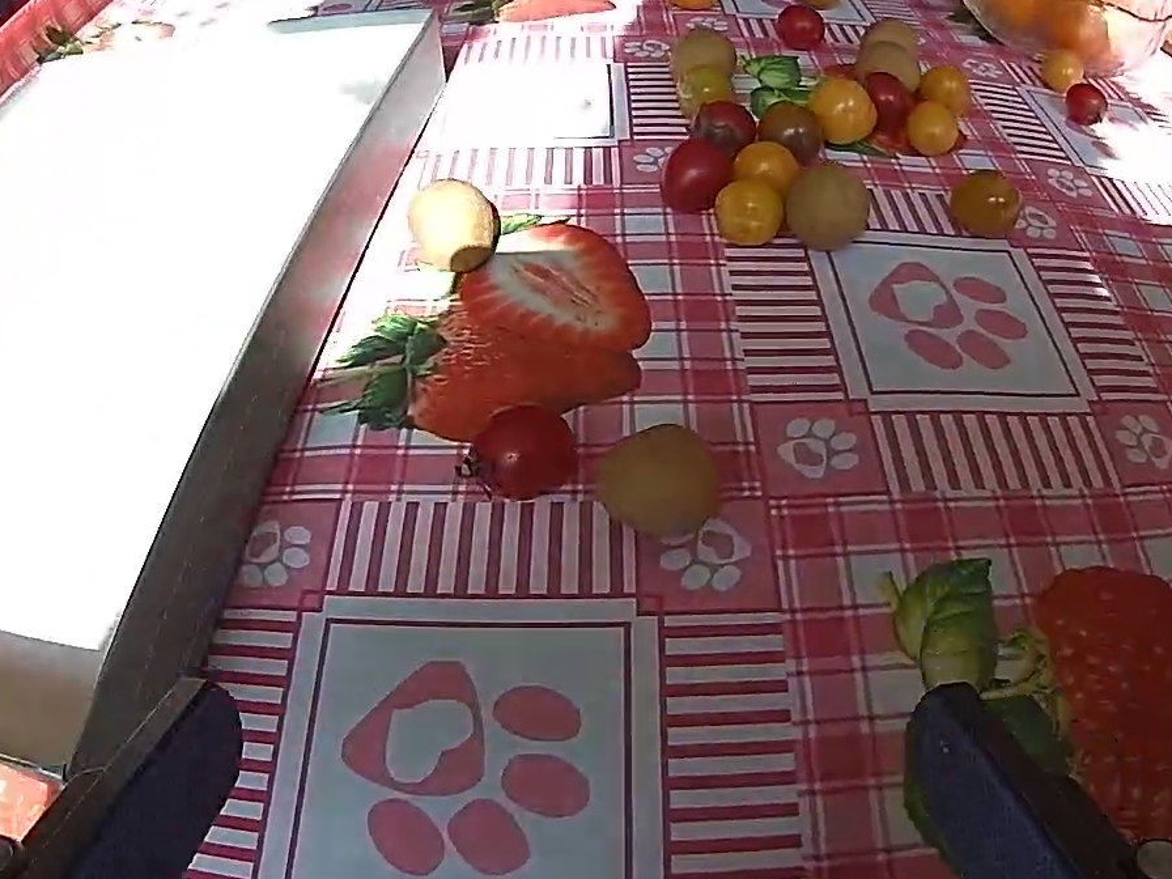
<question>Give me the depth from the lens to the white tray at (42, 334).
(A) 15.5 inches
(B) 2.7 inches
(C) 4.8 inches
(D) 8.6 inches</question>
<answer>D</answer>
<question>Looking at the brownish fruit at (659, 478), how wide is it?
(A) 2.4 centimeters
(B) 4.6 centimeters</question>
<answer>A</answer>
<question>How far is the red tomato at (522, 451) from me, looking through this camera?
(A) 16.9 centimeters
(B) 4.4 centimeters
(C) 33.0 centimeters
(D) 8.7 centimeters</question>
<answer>A</answer>
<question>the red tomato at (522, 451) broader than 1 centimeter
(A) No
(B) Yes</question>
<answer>B</answer>
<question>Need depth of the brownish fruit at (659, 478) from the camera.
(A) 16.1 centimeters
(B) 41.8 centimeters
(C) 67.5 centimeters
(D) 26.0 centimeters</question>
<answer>A</answer>
